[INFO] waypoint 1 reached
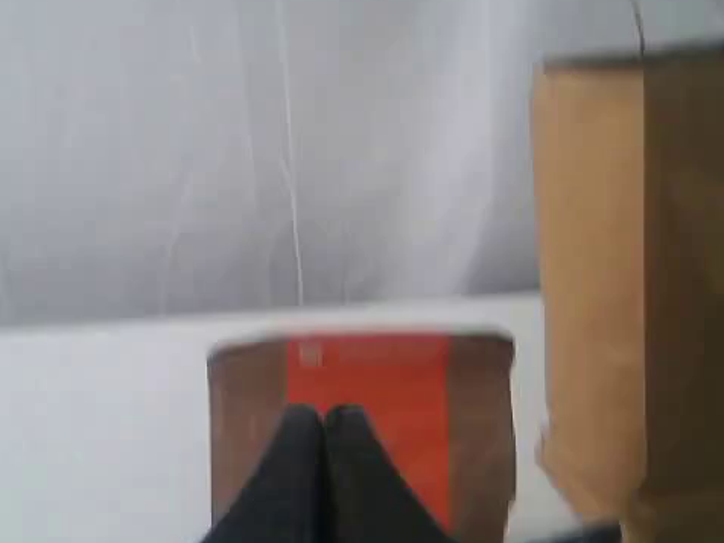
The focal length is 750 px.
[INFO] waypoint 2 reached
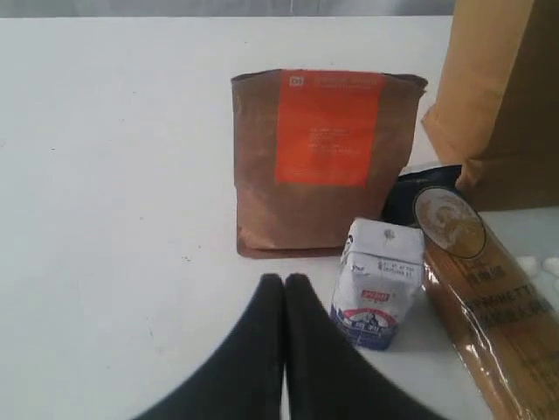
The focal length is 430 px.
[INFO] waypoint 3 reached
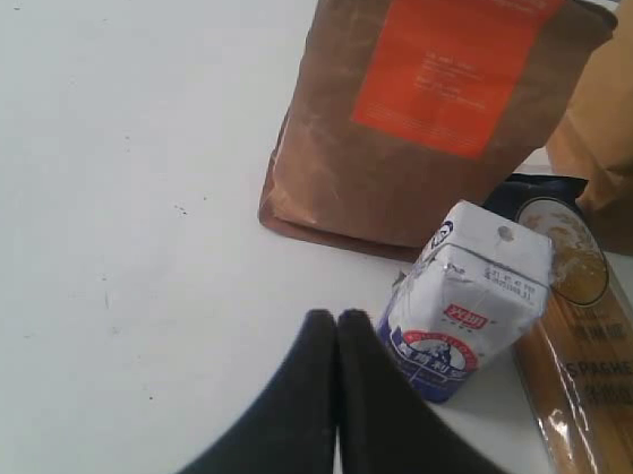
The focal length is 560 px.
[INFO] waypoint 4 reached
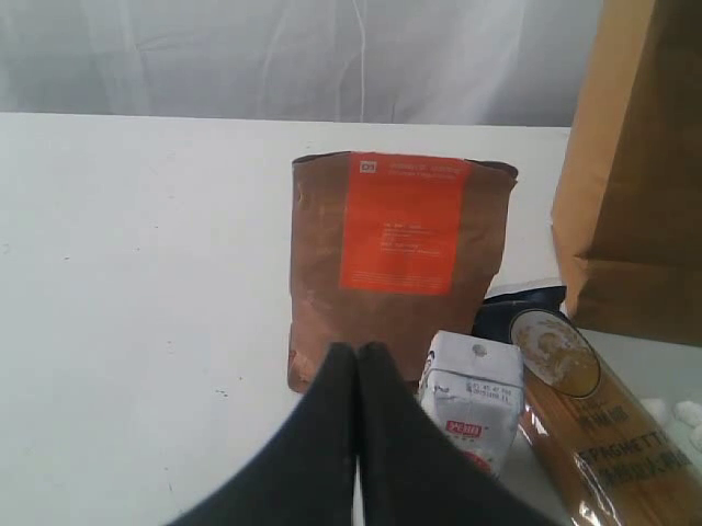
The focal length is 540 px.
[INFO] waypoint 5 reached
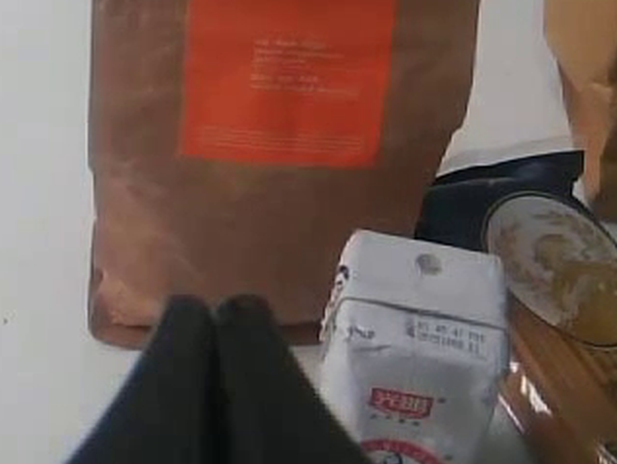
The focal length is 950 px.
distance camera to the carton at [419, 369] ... 10.3 inches
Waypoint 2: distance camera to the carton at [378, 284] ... 10.0 inches
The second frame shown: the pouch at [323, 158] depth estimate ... 11.7 inches
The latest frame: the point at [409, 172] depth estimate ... 12.9 inches
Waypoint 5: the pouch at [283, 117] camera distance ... 12.1 inches
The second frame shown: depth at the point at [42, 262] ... 14.3 inches
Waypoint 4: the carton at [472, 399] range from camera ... 9.9 inches
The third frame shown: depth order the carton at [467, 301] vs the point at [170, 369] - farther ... the point at [170, 369]
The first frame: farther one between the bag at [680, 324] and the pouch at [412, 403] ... the bag
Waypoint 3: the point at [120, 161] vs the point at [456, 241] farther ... the point at [120, 161]
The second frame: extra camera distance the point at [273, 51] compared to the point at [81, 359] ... 12.0 inches
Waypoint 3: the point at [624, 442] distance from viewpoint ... 10.8 inches
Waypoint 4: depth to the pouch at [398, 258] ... 12.2 inches
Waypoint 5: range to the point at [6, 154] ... 17.3 inches
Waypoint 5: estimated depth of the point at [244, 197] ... 12.6 inches
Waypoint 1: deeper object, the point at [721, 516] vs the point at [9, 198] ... the point at [9, 198]
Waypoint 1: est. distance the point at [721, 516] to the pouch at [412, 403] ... 8.3 inches
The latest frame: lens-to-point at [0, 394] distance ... 13.7 inches
